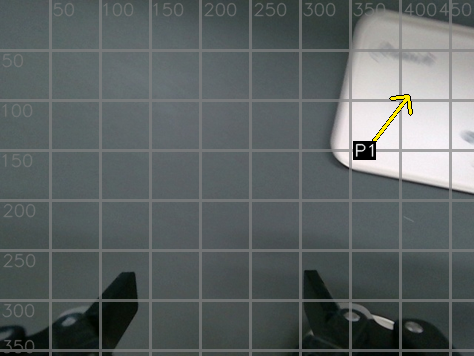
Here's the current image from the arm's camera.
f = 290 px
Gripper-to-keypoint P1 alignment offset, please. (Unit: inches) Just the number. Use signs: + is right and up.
10.0, 6.4
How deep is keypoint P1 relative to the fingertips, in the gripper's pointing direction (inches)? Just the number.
10.4
